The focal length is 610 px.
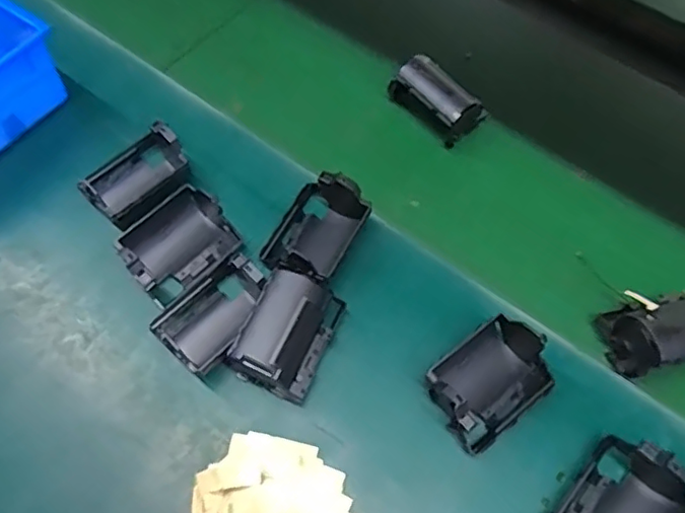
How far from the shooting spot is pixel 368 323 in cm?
39.5

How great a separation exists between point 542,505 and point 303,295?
183 mm

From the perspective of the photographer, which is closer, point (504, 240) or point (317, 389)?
point (317, 389)

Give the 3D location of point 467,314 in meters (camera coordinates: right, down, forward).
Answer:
(0.080, 0.037, 0.390)

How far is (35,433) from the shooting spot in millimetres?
358

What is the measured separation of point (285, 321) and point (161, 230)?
11.6cm

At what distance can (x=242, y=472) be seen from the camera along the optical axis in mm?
337

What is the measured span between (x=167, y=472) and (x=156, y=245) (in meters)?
0.144

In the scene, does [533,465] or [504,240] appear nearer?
[533,465]

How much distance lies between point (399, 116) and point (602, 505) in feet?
1.047

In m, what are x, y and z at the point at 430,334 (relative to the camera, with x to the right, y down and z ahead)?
(0.056, 0.050, 0.388)

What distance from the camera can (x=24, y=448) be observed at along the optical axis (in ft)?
1.163

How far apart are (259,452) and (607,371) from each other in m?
0.222

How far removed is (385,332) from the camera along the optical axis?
392mm

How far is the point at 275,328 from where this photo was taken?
1.150 feet

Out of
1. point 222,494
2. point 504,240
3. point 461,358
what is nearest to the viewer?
point 222,494

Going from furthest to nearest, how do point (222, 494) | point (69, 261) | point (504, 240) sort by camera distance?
point (504, 240)
point (69, 261)
point (222, 494)

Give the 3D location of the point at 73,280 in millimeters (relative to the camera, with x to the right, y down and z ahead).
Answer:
(-181, 16, 404)

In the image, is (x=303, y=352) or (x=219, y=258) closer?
(x=303, y=352)

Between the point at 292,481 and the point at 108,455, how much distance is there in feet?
0.359

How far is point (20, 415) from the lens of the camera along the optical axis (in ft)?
1.196

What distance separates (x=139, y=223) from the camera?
396 millimetres

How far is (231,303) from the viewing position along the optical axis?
39.2cm
